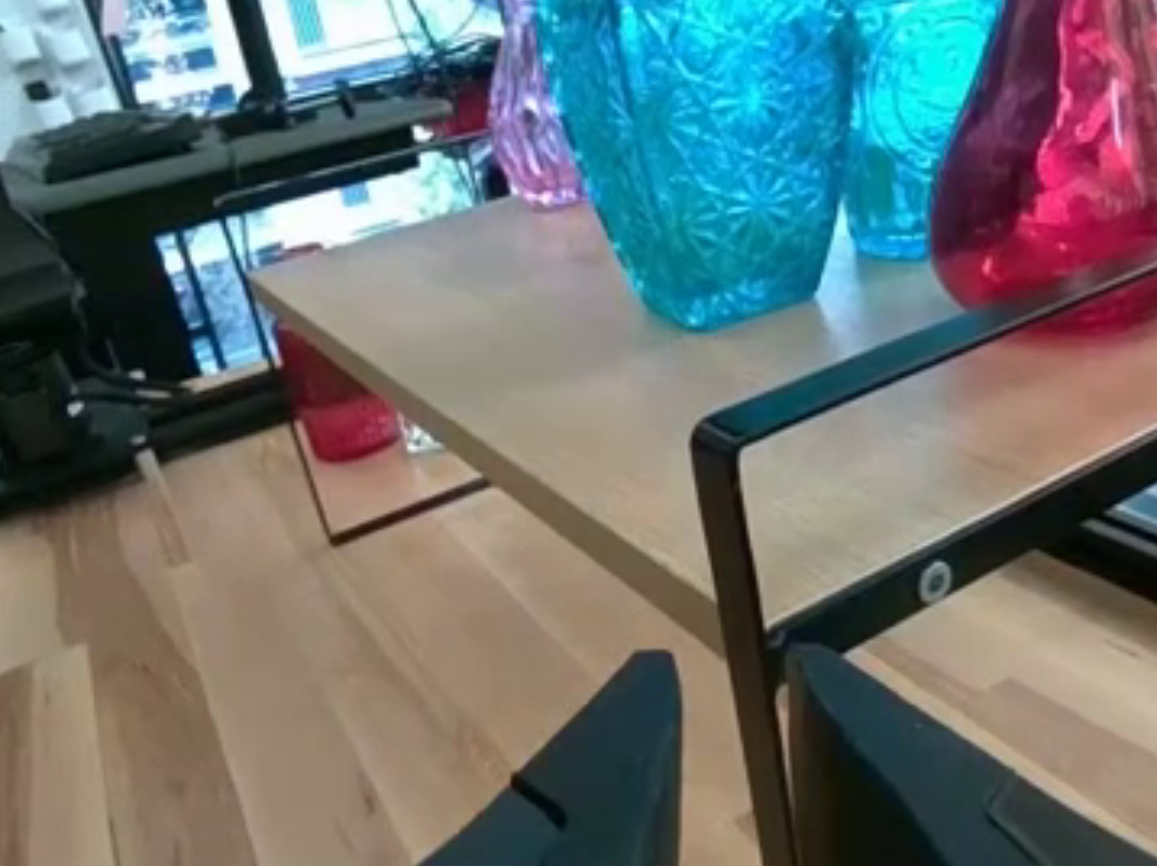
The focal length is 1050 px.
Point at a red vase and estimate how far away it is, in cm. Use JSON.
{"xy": [1090, 159], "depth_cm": 22.7}
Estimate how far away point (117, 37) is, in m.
1.520
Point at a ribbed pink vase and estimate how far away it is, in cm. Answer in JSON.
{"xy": [531, 143], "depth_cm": 47.3}
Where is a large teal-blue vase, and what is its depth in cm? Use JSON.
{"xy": [696, 27], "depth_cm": 25.6}
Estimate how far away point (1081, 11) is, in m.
0.223
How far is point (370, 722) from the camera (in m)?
0.409
